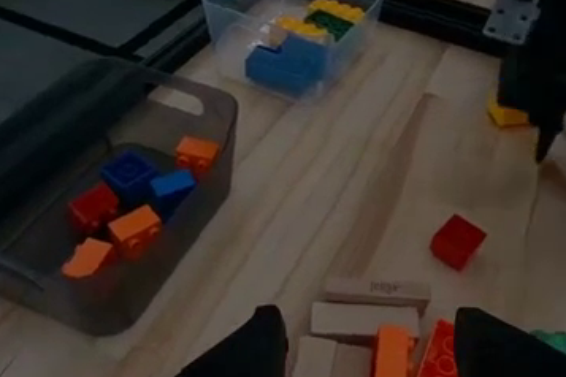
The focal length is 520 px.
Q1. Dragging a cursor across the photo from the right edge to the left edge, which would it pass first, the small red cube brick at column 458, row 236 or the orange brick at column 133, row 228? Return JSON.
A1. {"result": "the small red cube brick"}

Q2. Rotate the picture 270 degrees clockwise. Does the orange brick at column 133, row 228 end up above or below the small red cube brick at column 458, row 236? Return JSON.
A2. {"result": "below"}

